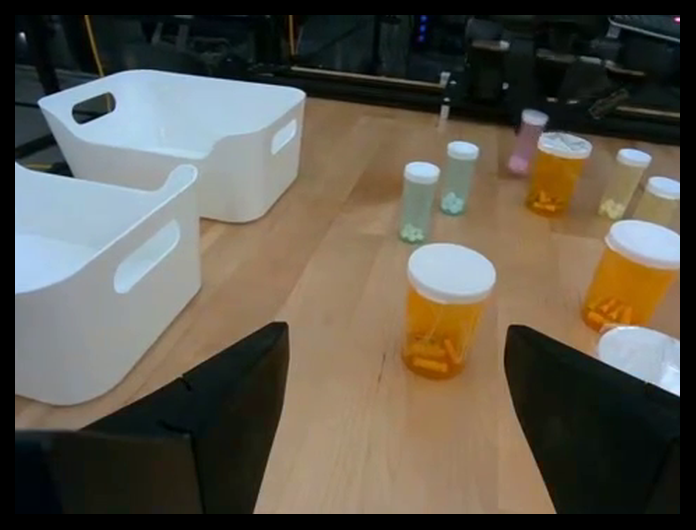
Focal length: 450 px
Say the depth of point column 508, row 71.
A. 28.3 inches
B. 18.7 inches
B.
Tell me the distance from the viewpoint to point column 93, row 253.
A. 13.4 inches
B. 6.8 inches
A.
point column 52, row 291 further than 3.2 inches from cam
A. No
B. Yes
B.
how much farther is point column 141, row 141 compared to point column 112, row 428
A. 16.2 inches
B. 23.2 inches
A.
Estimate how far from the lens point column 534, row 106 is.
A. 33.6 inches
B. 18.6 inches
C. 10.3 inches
B.
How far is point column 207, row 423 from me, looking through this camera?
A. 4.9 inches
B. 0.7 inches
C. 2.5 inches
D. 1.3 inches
C.
